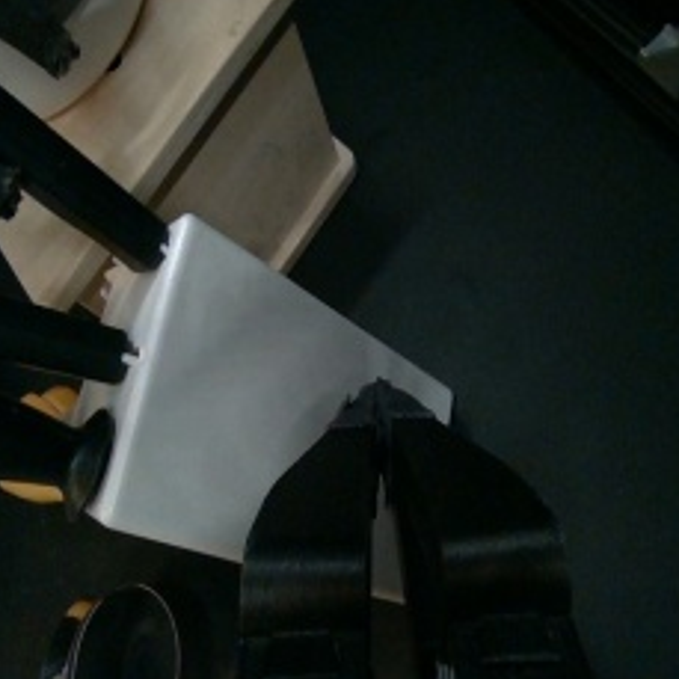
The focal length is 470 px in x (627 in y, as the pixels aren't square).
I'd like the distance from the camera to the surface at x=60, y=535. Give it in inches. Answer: 11.1
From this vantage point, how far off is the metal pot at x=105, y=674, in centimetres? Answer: 22.1
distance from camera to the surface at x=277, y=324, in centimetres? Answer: 15.1
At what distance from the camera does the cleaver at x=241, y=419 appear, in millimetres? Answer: 142
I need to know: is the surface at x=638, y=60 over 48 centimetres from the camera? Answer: no
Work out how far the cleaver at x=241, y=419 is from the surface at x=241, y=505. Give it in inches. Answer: 0.8
